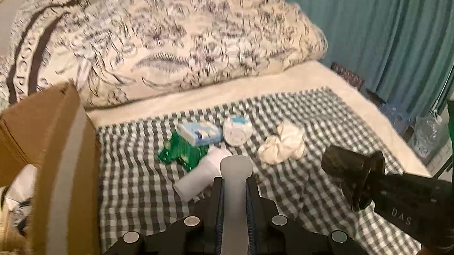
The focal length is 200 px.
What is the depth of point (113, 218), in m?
0.231
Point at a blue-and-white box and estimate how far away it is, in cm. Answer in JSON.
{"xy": [199, 134], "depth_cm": 32.2}
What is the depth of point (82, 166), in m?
0.209
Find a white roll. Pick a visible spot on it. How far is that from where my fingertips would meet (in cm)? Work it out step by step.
Where the fingertips would meet: at (232, 185), depth ~ 13.1 cm
White roll: at (198, 177), depth ~ 27.5 cm
Ahead = object depth - fingertip depth = 27.5 - 13.1 = 14.4 cm
Right of the fingertips ~ -4.9 cm
Down from the fingertips ~ 2.8 cm
Total distance = sqrt(ahead**2 + right**2 + down**2) = sqrt(14.4**2 + (-4.9)**2 + 2.8**2) = 15.5 cm
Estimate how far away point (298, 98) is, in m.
0.464
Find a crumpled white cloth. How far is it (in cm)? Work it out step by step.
Position in the image: (281, 144)
Edge pixels: (270, 164), (299, 127)
Size in the image = sqrt((299 - 270)**2 + (164 - 127)**2) = 47 px
Actual size ~ 8.2 cm
Distance = focal length * actual size / size in the image = 200 * 8.2 / 47 = 34.9 cm
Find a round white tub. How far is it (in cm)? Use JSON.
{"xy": [238, 129], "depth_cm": 33.3}
